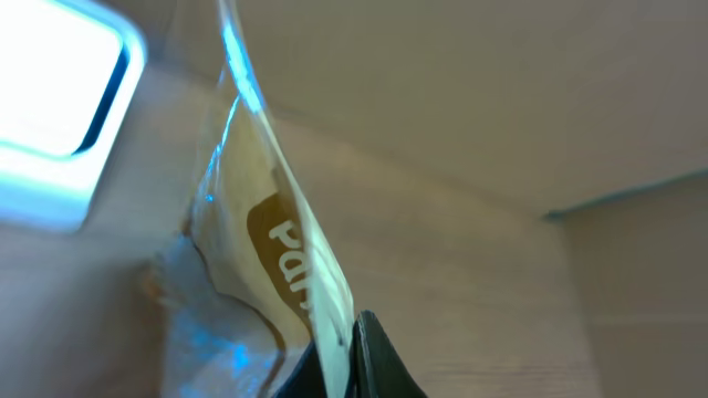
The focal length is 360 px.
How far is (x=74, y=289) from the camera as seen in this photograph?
23.6 centimetres

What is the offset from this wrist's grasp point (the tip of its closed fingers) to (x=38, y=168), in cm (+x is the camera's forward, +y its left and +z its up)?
(10.2, 17.3, 5.1)

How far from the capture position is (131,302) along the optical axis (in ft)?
0.827

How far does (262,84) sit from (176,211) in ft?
0.493

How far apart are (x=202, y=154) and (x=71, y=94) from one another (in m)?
0.121

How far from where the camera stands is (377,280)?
0.388 meters

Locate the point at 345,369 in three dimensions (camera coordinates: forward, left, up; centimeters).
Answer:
(6.9, 0.1, -3.3)

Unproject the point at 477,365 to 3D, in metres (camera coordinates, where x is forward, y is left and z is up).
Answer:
(0.430, -0.153, -0.203)

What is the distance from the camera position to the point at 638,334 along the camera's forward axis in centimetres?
55.1

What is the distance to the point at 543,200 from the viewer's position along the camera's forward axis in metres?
0.583

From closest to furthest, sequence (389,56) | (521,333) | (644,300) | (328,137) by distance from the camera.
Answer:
(389,56) < (328,137) < (521,333) < (644,300)

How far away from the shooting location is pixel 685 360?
20.09 inches

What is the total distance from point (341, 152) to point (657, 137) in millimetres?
380

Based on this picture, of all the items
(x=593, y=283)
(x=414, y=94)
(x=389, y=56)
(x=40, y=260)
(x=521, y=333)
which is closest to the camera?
(x=40, y=260)

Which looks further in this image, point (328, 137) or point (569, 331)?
point (569, 331)

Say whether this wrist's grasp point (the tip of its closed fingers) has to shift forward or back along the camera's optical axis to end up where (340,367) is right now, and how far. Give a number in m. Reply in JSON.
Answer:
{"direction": "back", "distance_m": 0.028}

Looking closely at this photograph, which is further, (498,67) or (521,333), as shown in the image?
(521,333)

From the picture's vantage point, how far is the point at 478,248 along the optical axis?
513 millimetres

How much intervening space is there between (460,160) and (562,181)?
0.178 meters

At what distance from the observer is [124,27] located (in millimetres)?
227

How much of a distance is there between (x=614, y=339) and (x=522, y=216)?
24.0cm

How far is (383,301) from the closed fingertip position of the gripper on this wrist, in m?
0.299

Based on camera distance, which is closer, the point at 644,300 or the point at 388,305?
the point at 388,305

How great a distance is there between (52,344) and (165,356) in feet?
0.216

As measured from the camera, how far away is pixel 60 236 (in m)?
0.242

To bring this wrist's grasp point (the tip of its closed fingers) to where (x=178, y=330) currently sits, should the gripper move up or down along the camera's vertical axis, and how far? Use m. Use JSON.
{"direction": "down", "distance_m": 0.061}

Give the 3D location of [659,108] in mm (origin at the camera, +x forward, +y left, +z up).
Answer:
(380, -331, 94)
